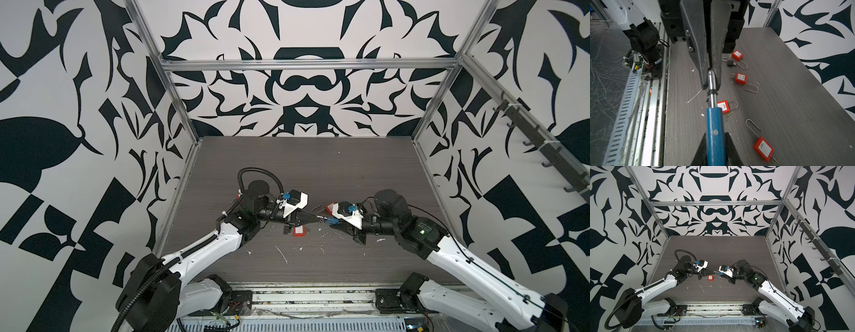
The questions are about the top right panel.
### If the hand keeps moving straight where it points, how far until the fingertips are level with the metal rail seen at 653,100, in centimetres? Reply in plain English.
Looking down the gripper's axis, the fingertips are behind the metal rail seen at 653,100 by 20.7 centimetres.

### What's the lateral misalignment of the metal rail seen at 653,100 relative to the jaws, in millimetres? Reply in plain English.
In the left-right direction, the metal rail seen at 653,100 is displaced from the claw by 219 millimetres to the left.

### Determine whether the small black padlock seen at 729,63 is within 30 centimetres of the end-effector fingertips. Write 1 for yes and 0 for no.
0

